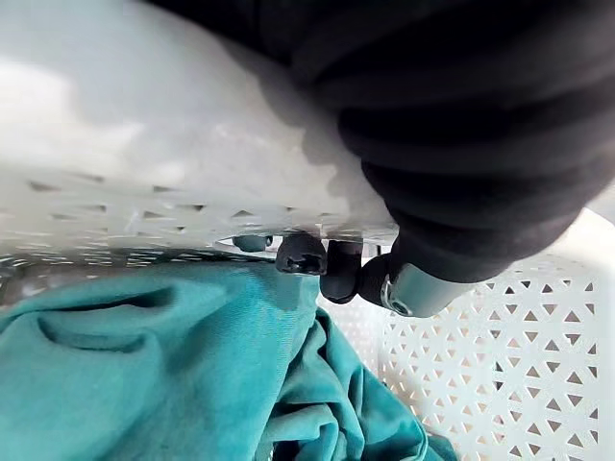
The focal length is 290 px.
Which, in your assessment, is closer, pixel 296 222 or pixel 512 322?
pixel 296 222

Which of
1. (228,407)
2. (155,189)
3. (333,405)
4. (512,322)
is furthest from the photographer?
(512,322)

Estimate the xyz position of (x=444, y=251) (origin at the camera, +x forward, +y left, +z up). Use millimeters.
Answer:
(71, -31, -3)

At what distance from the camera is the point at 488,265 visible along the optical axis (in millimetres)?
74

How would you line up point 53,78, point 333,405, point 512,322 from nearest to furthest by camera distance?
point 53,78 → point 333,405 → point 512,322

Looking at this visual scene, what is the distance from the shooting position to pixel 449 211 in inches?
2.43

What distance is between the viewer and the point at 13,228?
0.089 m

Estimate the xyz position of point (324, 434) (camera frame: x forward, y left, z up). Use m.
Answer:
(0.141, -0.004, -0.094)

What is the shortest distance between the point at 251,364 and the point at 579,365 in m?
0.182

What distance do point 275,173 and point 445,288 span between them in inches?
2.29

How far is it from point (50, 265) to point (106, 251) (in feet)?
0.186

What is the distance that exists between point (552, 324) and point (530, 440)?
0.252ft

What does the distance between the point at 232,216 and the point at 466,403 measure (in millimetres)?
225

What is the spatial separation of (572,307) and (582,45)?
0.179 meters

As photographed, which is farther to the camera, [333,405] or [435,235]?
[333,405]

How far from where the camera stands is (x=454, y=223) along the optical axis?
0.064m

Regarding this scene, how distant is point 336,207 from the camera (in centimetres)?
8.3

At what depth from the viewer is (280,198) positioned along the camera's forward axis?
7.3 centimetres

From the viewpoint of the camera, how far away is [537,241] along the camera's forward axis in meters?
0.067

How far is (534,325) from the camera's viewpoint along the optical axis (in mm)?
181

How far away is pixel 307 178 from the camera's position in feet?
0.236

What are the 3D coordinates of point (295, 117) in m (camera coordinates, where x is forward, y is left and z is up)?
(0.061, 0.004, 0.026)

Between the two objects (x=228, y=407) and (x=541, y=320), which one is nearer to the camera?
(x=228, y=407)
